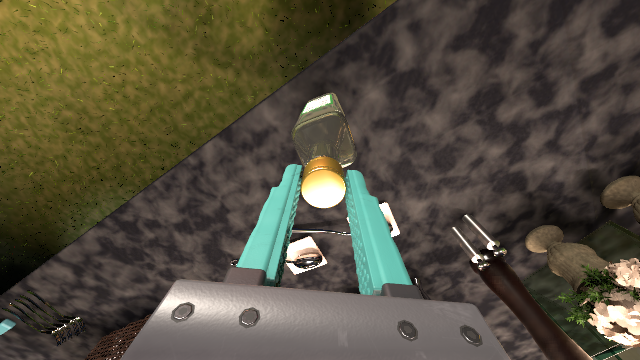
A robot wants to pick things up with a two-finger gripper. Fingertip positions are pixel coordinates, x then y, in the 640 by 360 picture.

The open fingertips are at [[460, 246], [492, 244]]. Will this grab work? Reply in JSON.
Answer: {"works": false, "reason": "slips"}

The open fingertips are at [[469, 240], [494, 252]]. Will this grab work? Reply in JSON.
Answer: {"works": false, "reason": "slips"}

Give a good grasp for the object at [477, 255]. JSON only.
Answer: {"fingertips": [[464, 260], [485, 249]]}

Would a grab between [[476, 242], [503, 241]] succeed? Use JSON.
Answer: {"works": true}

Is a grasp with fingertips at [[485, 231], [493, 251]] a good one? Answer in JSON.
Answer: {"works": true}

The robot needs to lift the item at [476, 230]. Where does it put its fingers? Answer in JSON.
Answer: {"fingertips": [[479, 247], [500, 235]]}

